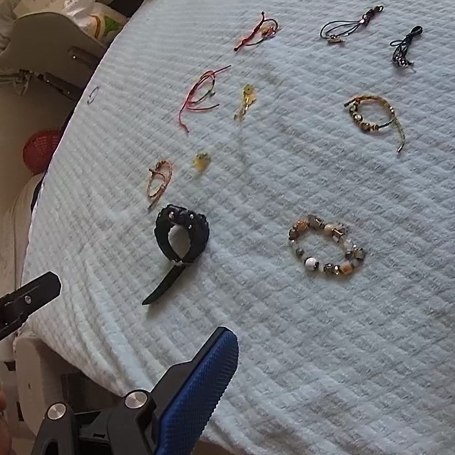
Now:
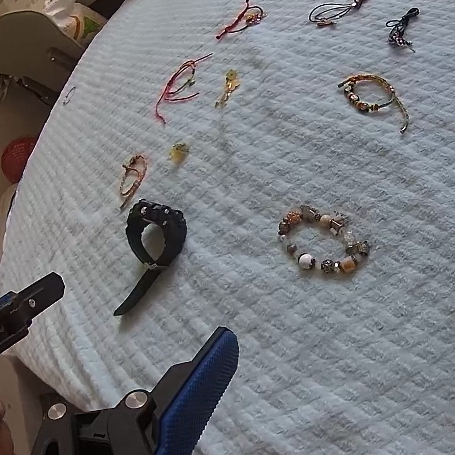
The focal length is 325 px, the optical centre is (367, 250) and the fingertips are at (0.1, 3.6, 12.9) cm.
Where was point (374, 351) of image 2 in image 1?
[364, 342]
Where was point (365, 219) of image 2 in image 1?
[362, 229]
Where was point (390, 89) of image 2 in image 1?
[390, 110]
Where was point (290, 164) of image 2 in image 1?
[300, 178]
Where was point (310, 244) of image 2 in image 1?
[315, 248]
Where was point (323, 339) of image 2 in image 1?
[323, 330]
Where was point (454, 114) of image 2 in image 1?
[447, 134]
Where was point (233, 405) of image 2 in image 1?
[245, 383]
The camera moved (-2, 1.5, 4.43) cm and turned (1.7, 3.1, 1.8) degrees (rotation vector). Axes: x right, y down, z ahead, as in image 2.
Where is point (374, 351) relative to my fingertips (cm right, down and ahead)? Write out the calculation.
In image 1: (364, 342)
Lens distortion: small
With the camera's turn undone = (364, 342) rotated by (-1.7, -3.1, -1.8) degrees = (349, 353)
Shift in x = 349 - 374 = -25 px
Pixels from centre = 349 - 367 = -18 px
Depth = (focal length * move right - pixels from centre * move ahead) / shift = (325 * (-2) - (-18) * 4.43) / (-25) = (-650 - (-79.74)) / (-25) = -570.26 / (-25) = 22.8 cm
Right of the camera: about 0.5 cm
Down from the camera: about 7.3 cm
From the fingertips = (right, down, depth) - fingertips = (0.5, 7.3, 22.8) - (0.1, 3.6, 12.9) = (0.4, 3.7, 9.9) cm
Between the fingers? no
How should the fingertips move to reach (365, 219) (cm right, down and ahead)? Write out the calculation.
In image 1: (362, 229)
Lens distortion: small
With the camera's turn undone = (362, 229) rotated by (-1.7, -3.1, -1.8) degrees = (344, 239)
Shift in x = 344 - 365 = -21 px
Pixels from centre = 344 - 367 = -23 px
Depth = (focal length * move right - pixels from centre * move ahead) / shift = (325 * (-2) - (-23) * 4.43) / (-21) = (-650 - (-101.89)) / (-21) = -548.11 / (-21) = 26.1 cm
Right of the camera = (x - centre x) * depth / focal length = (365 - 367) * 26.1 / 325 = -0.2 cm
Down from the camera = (y - centre y) * depth / focal length = (219 - 250) * 26.1 / 325 = -2.5 cm
From the fingertips = (right, down, depth) - fingertips = (-0.2, -2.5, 26.1) - (0.1, 3.6, 12.9) = (-0.3, -6.1, 13.2) cm
Between the fingers? no
